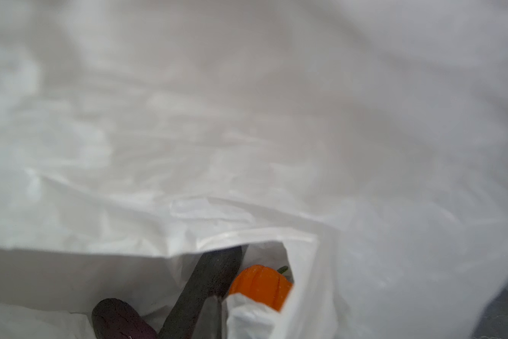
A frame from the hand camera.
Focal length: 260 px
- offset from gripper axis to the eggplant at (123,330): left by 0.10 m / down by 0.15 m
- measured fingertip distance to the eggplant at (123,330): 0.21 m
